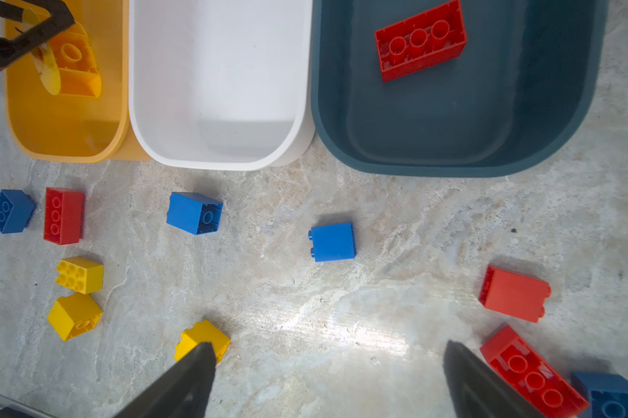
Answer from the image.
Loading items starting from the right side of the image, is the red lego at pixel (511, 356) loaded after or before the blue lego at pixel (332, 239)?
Answer: before
Suppose this picture is shown in a mirrored, selfie-style preview. Does the blue lego at pixel (332, 239) appear on the left or right side of the red lego at pixel (511, 356)?
Answer: right
Does the white tub at pixel (218, 56) lie within pixel columns 0 to width / 2?
Answer: yes
If this photo were flipped upside down, would the red lego at pixel (511, 356) appear below the blue lego at pixel (332, 239)?
Answer: no
